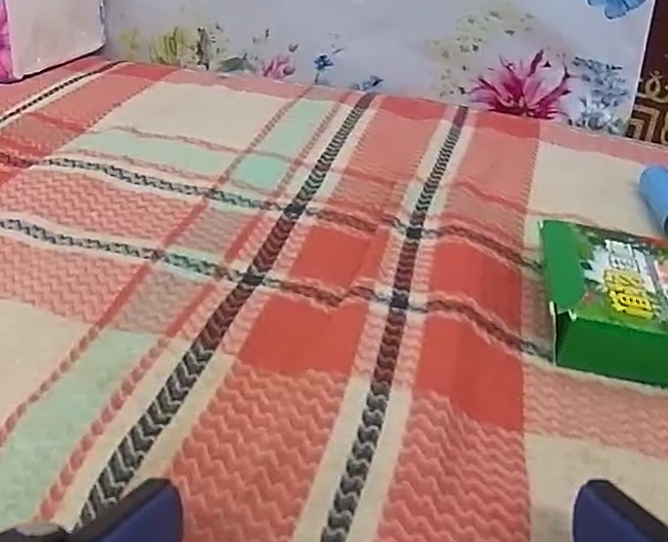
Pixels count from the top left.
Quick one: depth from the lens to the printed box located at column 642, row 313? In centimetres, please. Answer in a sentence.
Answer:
Measured from the camera, the printed box located at column 642, row 313 is 21.6 cm away.
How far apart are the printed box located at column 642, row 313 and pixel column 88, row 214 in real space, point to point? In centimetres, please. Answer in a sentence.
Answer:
Taking depth into account, the printed box located at column 642, row 313 and pixel column 88, row 214 are 18.8 cm apart.
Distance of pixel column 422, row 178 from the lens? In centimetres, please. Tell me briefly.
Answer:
The depth at pixel column 422, row 178 is 31.2 cm.
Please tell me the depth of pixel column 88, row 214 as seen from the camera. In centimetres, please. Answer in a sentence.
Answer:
Pixel column 88, row 214 has a depth from the camera of 26.4 cm.
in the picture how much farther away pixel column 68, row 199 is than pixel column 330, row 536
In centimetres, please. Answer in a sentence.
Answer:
Compared with pixel column 330, row 536, pixel column 68, row 199 is farther from the lens by 11.6 cm.
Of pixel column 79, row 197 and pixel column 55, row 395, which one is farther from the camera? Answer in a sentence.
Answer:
Of the pair pixel column 55, row 395 and pixel column 79, row 197, the one farther out is pixel column 79, row 197.
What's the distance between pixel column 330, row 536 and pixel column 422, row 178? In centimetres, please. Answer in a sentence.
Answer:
Measured in 3D, the distance from pixel column 330, row 536 to pixel column 422, row 178 is 18.8 cm.
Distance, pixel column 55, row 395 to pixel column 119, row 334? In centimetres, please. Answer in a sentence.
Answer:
Going straight from pixel column 55, row 395 to pixel column 119, row 334 covers 2.9 cm.
